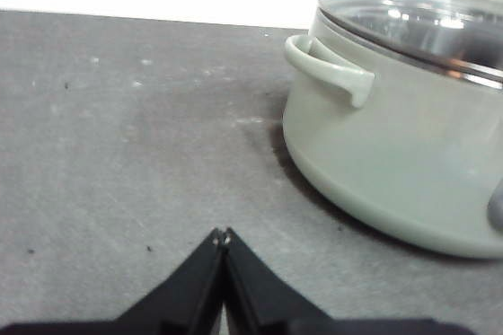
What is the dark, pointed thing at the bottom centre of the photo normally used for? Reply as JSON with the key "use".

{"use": "gripping and picking up objects"}

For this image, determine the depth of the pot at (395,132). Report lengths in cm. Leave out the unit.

25.4

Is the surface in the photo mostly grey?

Yes, it's grey

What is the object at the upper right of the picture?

A pot with a lid

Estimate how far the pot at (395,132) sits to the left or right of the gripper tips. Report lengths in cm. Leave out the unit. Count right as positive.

+10.8

